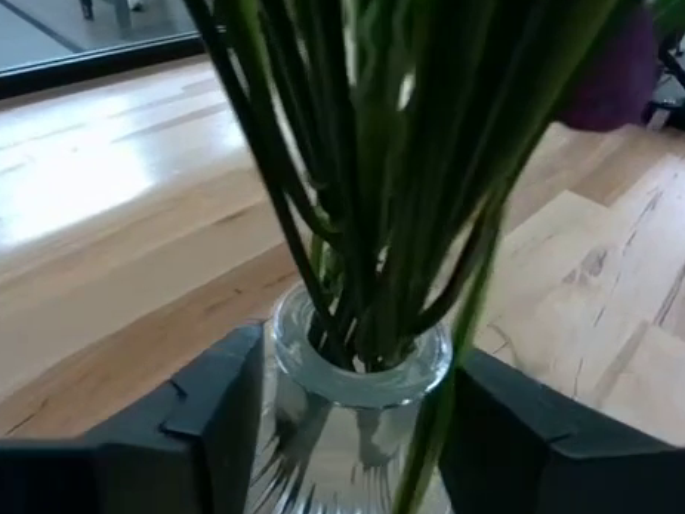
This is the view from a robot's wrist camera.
### How far is the point at (466,498) to the point at (14,28) (mm)?
Somewhere around 3853 mm.

### How far is the point at (37,397) to the point at (413,295) (mm)?
Somewhere around 195 mm.

### How far is the point at (451,211) to the point at (125,228) (mm)?
Somewhere around 269 mm.

### does the camera sit more than 500 mm from the point at (546,301)
True or false?
false

### depth of the point at (37,397)
In mm, please.
The depth is 194 mm.

### I need to know which of the point at (14,28) and the point at (413,295) is farther from the camera.
That's the point at (14,28).

### From the camera, how far is the point at (125,228) (mm)?
286 mm or so.

